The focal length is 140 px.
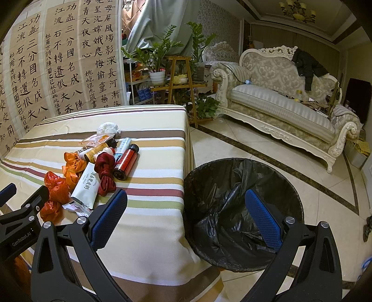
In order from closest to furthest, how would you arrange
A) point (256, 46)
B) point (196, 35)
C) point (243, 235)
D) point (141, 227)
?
point (141, 227)
point (243, 235)
point (196, 35)
point (256, 46)

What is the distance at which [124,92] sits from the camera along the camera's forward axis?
3.435 ft

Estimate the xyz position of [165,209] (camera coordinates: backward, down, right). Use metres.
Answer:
(-0.163, 0.073, -0.026)

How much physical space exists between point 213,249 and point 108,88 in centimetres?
117.6

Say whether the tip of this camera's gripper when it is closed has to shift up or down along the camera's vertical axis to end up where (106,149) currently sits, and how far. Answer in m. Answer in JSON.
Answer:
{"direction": "up", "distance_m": 0.037}

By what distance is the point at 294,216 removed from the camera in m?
0.215

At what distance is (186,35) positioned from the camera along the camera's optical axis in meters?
1.269

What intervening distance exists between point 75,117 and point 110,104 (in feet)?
2.207

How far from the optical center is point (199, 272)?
157mm

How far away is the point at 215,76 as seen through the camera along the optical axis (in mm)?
1467

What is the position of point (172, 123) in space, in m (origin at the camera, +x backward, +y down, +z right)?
(-0.339, -0.063, -0.033)

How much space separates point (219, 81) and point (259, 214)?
1.660m

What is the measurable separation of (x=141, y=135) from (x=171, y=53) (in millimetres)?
1392

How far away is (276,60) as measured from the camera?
1.383 metres

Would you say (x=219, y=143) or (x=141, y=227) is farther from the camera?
(x=219, y=143)

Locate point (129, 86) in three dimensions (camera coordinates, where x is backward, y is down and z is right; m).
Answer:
(-1.225, -0.620, -0.564)

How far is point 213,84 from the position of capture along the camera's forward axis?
258.5 cm

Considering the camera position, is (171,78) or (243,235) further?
(171,78)

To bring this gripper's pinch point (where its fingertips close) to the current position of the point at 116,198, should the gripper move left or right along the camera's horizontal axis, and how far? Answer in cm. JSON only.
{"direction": "left", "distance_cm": 5.1}

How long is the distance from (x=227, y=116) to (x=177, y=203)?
1.743 m

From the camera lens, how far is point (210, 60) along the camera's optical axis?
8.481ft

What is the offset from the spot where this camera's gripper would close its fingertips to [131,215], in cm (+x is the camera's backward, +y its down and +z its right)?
(-2.4, 4.5, -6.8)

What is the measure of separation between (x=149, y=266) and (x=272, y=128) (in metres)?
1.555

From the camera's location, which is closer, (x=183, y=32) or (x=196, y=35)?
(x=196, y=35)

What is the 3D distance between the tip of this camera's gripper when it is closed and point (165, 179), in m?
0.080

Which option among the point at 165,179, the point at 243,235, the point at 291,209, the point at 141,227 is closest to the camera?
the point at 141,227

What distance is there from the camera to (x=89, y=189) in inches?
6.15
